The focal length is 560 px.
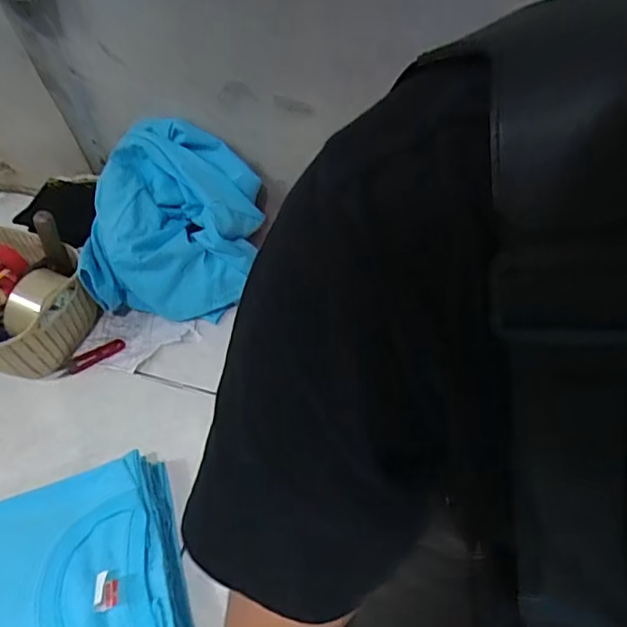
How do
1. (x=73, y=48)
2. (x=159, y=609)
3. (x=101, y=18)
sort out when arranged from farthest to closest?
(x=73, y=48)
(x=101, y=18)
(x=159, y=609)

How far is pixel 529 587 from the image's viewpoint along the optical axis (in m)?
0.263

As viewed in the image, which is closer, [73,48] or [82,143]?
[73,48]

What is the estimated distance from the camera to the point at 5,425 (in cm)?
73.1

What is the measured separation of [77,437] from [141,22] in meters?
0.515

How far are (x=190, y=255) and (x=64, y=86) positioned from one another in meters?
0.335

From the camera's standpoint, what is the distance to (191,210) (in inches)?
31.13

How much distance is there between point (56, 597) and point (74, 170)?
2.041 ft

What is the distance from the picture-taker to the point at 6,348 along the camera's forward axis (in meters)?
0.690

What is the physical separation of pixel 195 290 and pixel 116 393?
0.569 feet

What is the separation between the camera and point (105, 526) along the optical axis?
58.6cm

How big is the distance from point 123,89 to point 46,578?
0.639 m

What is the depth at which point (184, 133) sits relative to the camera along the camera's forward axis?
0.760m

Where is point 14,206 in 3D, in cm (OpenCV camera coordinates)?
(-53.7, -19.3, 100.2)

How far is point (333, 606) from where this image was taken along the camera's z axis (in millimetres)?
296

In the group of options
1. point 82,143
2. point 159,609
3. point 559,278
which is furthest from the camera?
point 82,143

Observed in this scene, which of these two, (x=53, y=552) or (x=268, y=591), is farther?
(x=53, y=552)

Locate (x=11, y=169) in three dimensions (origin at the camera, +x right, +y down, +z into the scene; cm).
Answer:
(-52.2, -24.9, 96.2)

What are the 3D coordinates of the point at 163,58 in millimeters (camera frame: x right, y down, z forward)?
(-190, -324, 709)

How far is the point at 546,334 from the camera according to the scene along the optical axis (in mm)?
176

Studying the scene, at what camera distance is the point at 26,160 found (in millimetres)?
911

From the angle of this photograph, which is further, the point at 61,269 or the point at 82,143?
the point at 82,143

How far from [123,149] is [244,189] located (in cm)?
17.7
